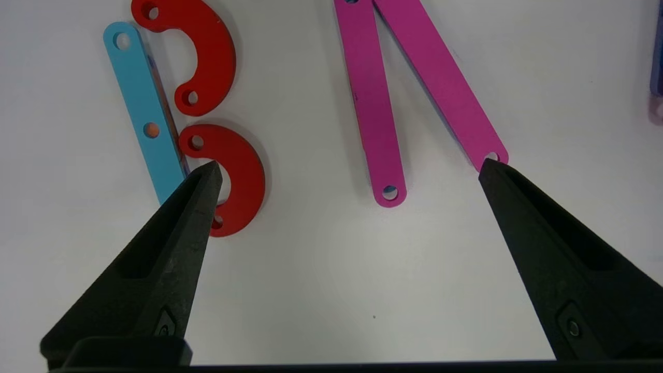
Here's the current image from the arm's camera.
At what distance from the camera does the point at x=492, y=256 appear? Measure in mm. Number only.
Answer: 219
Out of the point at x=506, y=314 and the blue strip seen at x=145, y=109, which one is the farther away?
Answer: point at x=506, y=314
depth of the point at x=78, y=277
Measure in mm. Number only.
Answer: 231
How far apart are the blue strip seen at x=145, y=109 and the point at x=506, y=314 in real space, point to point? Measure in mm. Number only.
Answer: 267
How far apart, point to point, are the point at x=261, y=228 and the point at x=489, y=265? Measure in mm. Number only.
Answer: 153
